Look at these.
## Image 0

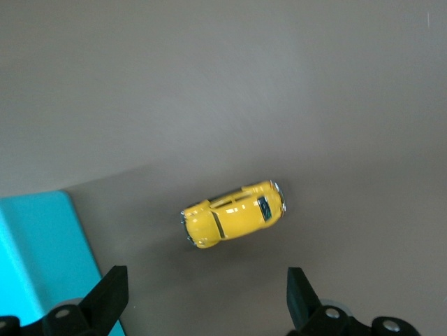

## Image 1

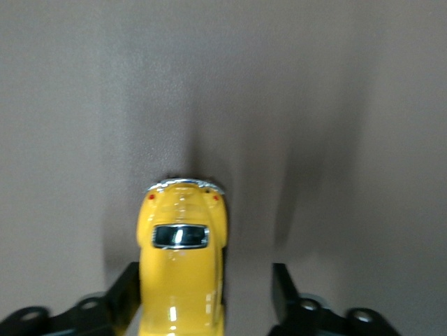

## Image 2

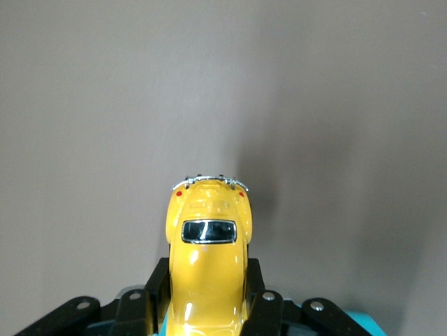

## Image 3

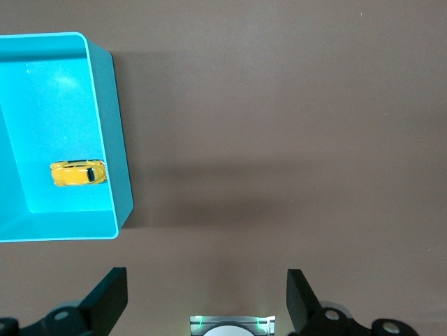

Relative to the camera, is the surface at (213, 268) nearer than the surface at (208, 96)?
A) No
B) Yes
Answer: A
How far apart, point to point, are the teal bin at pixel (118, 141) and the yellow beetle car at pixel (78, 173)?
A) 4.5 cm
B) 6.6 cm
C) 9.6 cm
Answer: C
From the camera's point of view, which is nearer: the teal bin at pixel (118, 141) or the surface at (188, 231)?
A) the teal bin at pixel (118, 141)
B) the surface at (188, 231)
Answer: A
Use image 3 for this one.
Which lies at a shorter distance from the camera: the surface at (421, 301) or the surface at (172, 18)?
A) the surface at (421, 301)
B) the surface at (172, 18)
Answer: B
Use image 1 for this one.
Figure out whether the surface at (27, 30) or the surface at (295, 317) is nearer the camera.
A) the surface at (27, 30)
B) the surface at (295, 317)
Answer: B
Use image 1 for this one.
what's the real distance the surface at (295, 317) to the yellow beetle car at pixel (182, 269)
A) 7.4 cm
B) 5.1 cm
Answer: B
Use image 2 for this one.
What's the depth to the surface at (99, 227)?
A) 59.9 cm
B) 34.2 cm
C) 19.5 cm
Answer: B
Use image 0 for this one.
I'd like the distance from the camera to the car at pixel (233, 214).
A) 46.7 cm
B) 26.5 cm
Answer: B
